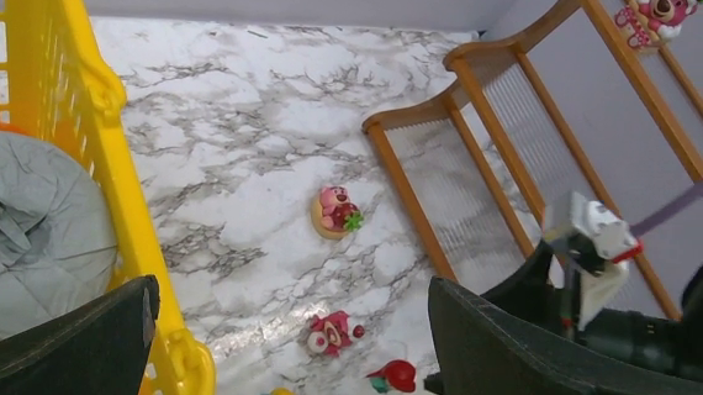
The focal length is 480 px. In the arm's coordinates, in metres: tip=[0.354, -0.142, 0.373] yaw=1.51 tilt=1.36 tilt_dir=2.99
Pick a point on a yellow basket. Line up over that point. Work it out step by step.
Yellow basket: pixel (0, 10)
Where the gripper would land: (204, 356)
Error right in the picture ≈ -0.165 m
Error up in the picture ≈ 0.258 m
Picture right, in the arm's axes = (cos(yaw), sin(yaw)) = (cos(1.51), sin(1.51)) = (0.061, 0.998)
Picture up, in the arm's axes = (-sin(yaw), cos(yaw)) = (-0.998, 0.061)
Move = error right · picture right + error up · picture up = -0.165 · (0.061, 0.998) + 0.258 · (-0.998, 0.061) = (-0.268, -0.149) m
Goal = tip + move = (0.354, -0.142) + (-0.268, -0.149) = (0.086, -0.291) m
Length of the move = √((-0.268)² + (-0.149)²) = 0.307 m
Lined up already (within 0.02 m)? 0.307 ≥ 0.02, so no
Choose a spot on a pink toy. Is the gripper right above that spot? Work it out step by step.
Pink toy: pixel (334, 331)
Where the gripper would land: (204, 356)
Error right in the picture ≈ 0.174 m
Error up in the picture ≈ 0.078 m
Picture right, in the arm's axes = (cos(yaw), sin(yaw)) = (cos(1.51), sin(1.51)) = (0.061, 0.998)
Picture up, in the arm's axes = (-sin(yaw), cos(yaw)) = (-0.998, 0.061)
Move = error right · picture right + error up · picture up = 0.174 · (0.061, 0.998) + 0.078 · (-0.998, 0.061) = (-0.067, 0.178) m
Goal = tip + move = (0.354, -0.142) + (-0.067, 0.178) = (0.287, 0.036) m
Length of the move = √((-0.067)² + 0.178²) = 0.190 m
Lined up (within 0.02 m)? 0.190 ≥ 0.02, so no
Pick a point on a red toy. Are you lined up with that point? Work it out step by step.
Red toy: pixel (397, 374)
Where the gripper would land: (204, 356)
Error right in the picture ≈ 0.249 m
Error up in the picture ≈ 0.040 m (measured parallel to the ground, though from here the point appears below the landing spot)
Picture right, in the arm's axes = (cos(yaw), sin(yaw)) = (cos(1.51), sin(1.51)) = (0.061, 0.998)
Picture up, in the arm's axes = (-sin(yaw), cos(yaw)) = (-0.998, 0.061)
Move = error right · picture right + error up · picture up = 0.249 · (0.061, 0.998) + 0.040 · (-0.998, 0.061) = (-0.025, 0.251) m
Goal = tip + move = (0.354, -0.142) + (-0.025, 0.251) = (0.329, 0.109) m
Length of the move = √((-0.025)² + 0.251²) = 0.252 m
Lined up (within 0.02 m)? 0.252 ≥ 0.02, so no
